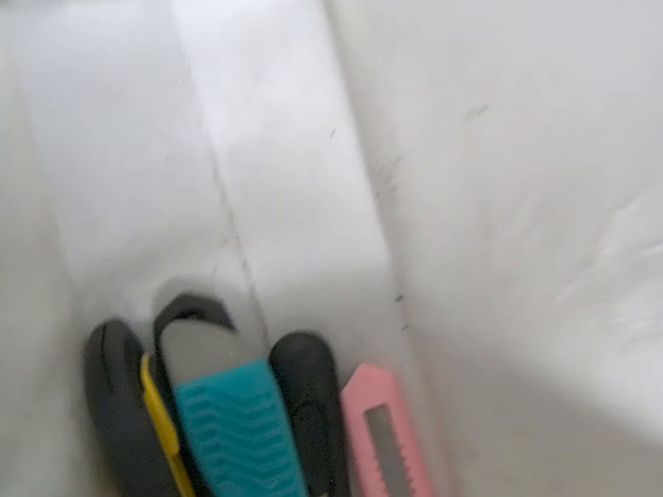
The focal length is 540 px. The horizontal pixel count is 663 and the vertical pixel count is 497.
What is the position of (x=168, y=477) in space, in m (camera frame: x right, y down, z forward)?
(-0.052, 0.071, 0.183)

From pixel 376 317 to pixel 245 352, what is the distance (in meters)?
0.059

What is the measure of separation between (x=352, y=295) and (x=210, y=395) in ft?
0.240

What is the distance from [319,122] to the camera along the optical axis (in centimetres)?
24.5

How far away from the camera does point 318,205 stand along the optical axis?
0.240 m

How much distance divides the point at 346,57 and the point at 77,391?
160 mm

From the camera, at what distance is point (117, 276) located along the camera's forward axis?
22.3 centimetres

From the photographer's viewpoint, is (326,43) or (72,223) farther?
(326,43)

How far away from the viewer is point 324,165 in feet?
0.796

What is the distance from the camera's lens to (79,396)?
0.198m

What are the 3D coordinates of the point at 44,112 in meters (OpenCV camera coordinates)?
(-0.105, -0.046, 0.227)

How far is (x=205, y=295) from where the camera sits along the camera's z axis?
0.740 feet

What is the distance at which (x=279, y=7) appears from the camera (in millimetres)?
249

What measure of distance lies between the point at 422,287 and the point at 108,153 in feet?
0.432

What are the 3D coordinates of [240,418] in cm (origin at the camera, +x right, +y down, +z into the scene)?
(-3.0, 5.5, 18.9)

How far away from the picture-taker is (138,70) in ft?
0.773

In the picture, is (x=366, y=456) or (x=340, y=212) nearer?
(x=366, y=456)

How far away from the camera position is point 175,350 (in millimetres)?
200

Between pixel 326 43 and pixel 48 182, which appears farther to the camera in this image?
pixel 326 43

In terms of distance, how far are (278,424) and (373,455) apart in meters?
0.049

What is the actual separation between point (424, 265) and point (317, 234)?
49 mm
